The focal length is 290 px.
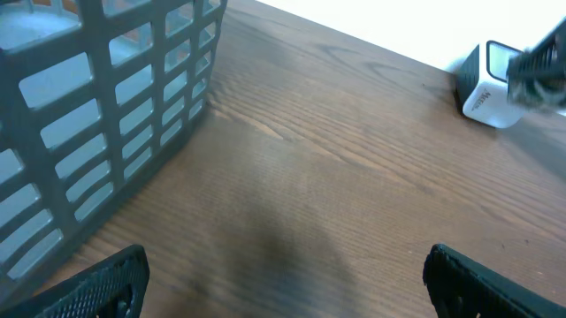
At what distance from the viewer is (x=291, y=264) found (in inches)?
9.09

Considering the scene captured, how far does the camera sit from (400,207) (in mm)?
300

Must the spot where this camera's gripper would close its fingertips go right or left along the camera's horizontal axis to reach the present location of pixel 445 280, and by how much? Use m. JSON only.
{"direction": "right", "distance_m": 0.046}

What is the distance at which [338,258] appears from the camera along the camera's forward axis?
245 mm

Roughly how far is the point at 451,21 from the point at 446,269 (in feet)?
1.864

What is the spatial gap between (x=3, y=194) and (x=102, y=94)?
0.053 meters

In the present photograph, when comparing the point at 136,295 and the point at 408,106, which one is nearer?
the point at 136,295

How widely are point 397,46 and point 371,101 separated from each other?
0.212 m

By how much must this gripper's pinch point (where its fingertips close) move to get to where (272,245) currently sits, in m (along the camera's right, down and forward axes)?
(-0.010, 0.037, 0.142)

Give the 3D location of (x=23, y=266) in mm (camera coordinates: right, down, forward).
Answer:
(-142, 58, 154)

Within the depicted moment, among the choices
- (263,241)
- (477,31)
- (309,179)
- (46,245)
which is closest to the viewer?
(46,245)

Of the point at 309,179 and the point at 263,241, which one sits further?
the point at 309,179

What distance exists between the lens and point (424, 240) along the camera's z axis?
0.280 m

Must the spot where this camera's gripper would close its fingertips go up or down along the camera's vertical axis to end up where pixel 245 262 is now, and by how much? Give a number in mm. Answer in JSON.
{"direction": "down", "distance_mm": 47}

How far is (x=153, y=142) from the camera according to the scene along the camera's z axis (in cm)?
20.5

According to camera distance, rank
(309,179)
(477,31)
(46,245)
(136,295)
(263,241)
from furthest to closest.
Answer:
(477,31), (309,179), (263,241), (46,245), (136,295)

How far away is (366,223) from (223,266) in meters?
0.140

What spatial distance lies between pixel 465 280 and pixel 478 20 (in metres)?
0.584

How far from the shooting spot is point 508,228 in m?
0.320

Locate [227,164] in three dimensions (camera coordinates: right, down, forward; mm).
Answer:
(-56, 5, 280)

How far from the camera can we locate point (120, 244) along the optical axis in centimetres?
20.8

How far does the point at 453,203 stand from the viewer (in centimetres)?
32.3

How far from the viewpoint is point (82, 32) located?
0.332ft

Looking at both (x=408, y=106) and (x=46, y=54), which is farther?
(x=408, y=106)

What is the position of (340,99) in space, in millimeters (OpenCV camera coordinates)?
(77, -85, 403)

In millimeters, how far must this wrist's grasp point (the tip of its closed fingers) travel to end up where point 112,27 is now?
111

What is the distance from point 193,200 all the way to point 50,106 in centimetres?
15.1
